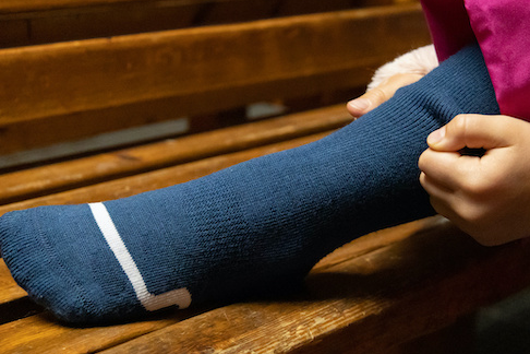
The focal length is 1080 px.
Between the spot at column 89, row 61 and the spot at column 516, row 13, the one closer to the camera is the spot at column 516, row 13.
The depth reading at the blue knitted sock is 600 millimetres.
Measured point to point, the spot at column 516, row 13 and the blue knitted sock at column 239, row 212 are 186 millimetres apart.
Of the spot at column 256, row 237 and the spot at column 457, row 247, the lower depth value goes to the spot at column 256, row 237.
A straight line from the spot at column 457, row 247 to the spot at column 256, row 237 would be 159 millimetres long.
